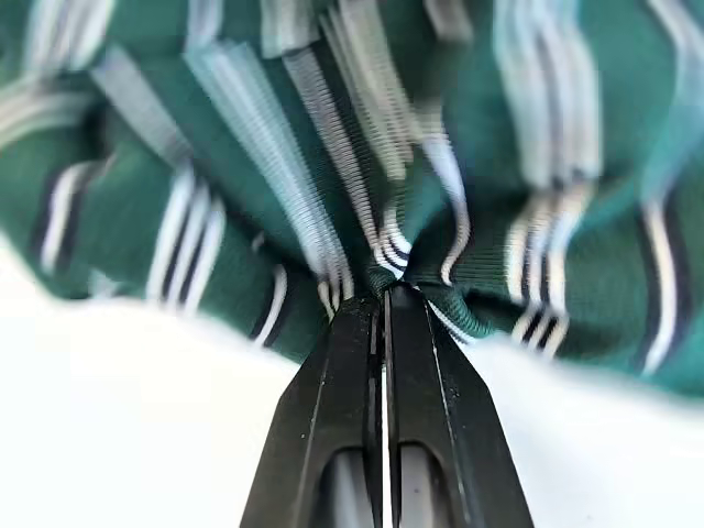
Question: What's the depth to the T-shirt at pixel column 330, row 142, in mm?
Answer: I'd estimate 81 millimeters.

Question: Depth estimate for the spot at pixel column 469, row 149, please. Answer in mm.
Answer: I'd say 67 millimeters.

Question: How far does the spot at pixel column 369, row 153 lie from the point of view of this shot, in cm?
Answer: The spot at pixel column 369, row 153 sits about 8.0 centimeters away.

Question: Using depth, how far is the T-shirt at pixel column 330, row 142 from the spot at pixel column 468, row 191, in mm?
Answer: Approximately 35 millimeters.

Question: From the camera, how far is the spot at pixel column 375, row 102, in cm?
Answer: Roughly 7.5 centimeters from the viewpoint.

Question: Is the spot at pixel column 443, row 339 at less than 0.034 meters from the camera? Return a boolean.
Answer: false

